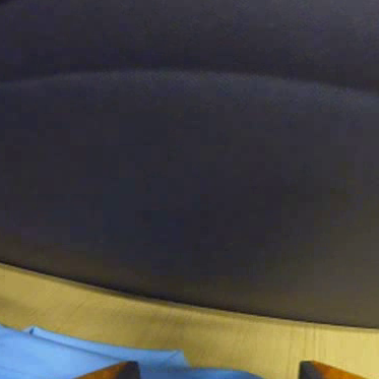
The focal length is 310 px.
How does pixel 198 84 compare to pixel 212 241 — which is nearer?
pixel 198 84

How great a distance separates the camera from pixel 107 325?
0.274 m

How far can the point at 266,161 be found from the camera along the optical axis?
0.567ft

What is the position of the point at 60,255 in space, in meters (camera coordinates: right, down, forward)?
(-0.135, 0.070, 0.292)

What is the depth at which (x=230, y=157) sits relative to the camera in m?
0.177

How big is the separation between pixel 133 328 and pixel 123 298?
0.047 m

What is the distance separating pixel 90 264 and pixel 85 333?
80 mm

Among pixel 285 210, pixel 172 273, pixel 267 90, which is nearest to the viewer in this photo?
pixel 267 90

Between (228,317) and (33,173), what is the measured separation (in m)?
0.242

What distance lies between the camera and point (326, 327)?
0.268 m

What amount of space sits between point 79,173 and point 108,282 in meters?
0.161

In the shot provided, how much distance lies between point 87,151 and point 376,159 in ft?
0.576

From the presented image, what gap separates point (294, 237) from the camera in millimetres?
204

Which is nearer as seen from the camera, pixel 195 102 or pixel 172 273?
pixel 195 102

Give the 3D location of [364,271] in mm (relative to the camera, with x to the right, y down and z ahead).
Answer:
(138, 67, 206)

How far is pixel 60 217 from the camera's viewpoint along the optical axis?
0.248 m

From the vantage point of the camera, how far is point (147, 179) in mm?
201

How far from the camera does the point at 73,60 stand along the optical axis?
15.2 centimetres

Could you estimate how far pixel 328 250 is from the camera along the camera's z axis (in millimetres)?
203

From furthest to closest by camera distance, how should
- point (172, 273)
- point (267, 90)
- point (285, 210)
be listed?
point (172, 273) → point (285, 210) → point (267, 90)

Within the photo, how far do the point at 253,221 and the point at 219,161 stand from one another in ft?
0.185

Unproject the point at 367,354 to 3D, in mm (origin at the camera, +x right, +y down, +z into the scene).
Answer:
(179, 176, 225)

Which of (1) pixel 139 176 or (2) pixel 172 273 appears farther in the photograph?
(2) pixel 172 273
